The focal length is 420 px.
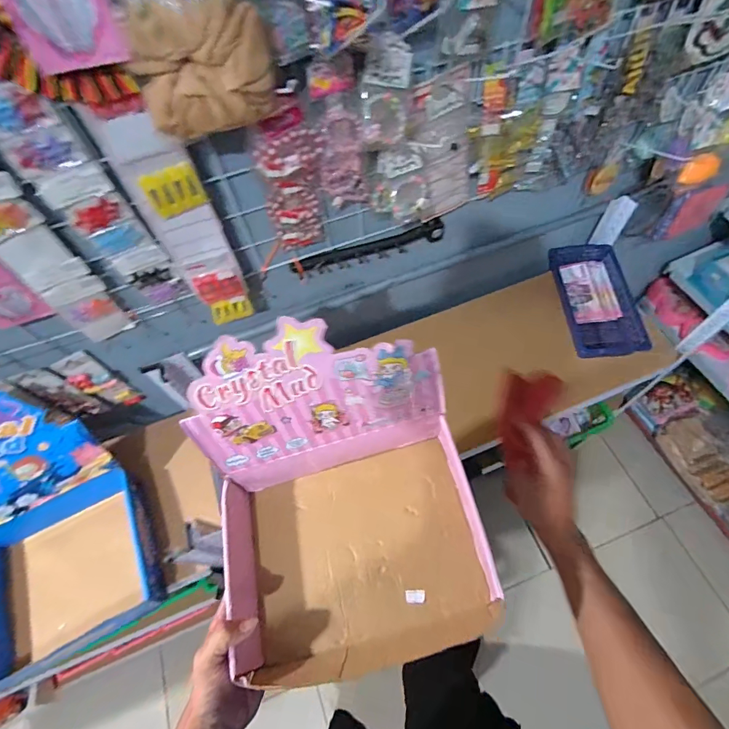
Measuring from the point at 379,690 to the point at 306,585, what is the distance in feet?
2.903

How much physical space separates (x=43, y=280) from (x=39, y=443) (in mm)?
270

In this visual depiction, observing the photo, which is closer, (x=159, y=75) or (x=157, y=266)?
(x=159, y=75)

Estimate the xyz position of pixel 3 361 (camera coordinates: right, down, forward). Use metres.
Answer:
(-0.505, -0.004, 0.600)

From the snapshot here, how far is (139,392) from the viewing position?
2.504ft

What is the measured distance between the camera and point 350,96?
0.473 m

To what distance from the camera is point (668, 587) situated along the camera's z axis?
1.230 m

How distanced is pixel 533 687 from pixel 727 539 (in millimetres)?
711

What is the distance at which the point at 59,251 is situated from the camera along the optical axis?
1.627 ft

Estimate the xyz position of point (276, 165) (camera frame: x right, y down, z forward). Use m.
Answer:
(-0.095, -0.215, 0.458)

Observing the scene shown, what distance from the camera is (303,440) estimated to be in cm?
48.4

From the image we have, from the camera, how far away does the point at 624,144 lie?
67.7 cm

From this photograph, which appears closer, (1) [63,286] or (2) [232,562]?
(2) [232,562]

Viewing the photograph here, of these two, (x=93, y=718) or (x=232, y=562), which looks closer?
(x=232, y=562)

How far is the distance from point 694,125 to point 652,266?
59.7 cm

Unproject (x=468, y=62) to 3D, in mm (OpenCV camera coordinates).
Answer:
(124, -359, 498)

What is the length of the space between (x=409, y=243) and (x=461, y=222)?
9.8 cm

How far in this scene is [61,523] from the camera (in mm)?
701

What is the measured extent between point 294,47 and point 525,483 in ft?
1.762

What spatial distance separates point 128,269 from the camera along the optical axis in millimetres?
554

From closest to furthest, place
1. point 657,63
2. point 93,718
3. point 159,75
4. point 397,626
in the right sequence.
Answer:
point 159,75, point 397,626, point 657,63, point 93,718

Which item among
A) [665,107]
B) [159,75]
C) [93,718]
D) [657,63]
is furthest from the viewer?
[93,718]

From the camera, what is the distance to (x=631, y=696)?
1.195 feet
